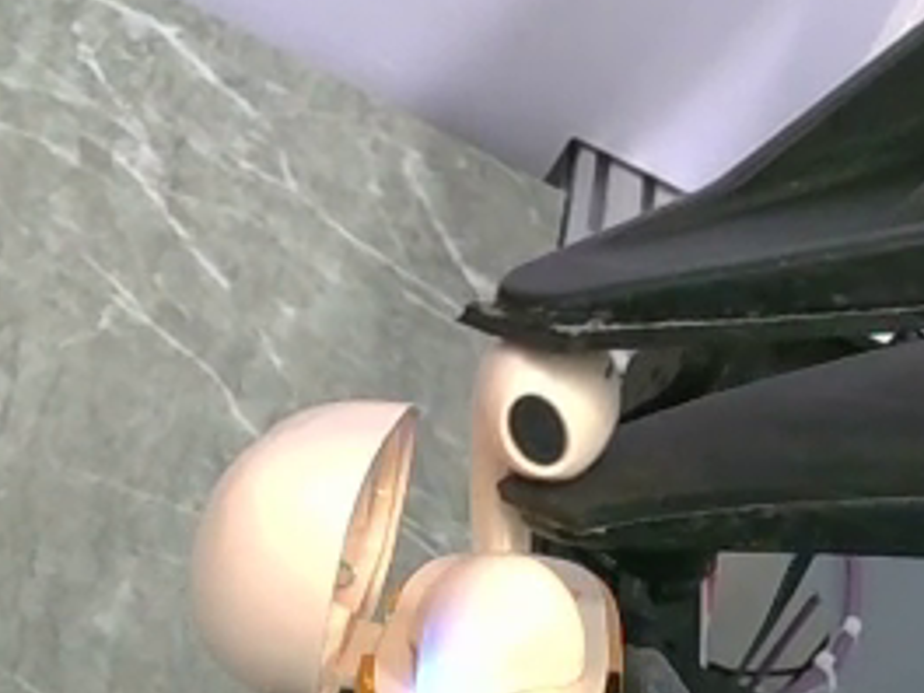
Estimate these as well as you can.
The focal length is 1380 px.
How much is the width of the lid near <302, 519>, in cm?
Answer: 1.7 cm
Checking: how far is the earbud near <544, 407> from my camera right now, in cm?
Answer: 13.2 cm
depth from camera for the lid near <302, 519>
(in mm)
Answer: 108 mm
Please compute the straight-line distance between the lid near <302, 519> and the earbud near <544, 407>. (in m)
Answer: 0.032 m
